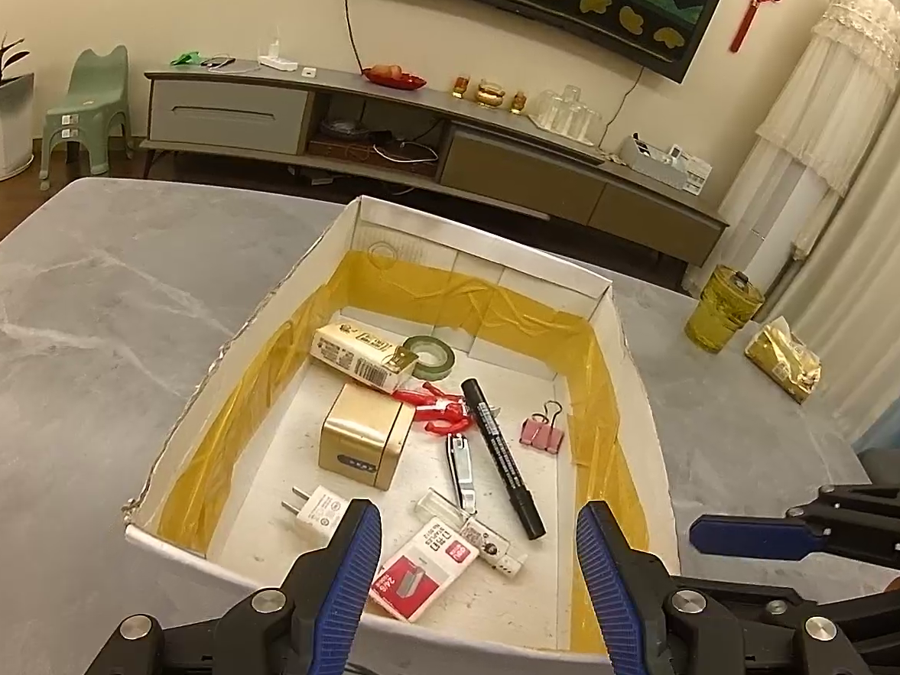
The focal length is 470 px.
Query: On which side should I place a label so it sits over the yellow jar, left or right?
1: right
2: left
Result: 1
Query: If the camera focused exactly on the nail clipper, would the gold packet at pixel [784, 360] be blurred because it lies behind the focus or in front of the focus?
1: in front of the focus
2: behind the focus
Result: 2
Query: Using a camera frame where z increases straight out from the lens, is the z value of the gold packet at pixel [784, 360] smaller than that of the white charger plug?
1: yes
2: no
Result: 2
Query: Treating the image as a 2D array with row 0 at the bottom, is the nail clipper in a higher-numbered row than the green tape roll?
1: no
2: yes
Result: 1
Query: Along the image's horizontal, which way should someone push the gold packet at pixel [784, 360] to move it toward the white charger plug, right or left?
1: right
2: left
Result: 2
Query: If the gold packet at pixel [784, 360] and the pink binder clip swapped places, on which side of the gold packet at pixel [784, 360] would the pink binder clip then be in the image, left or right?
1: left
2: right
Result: 2
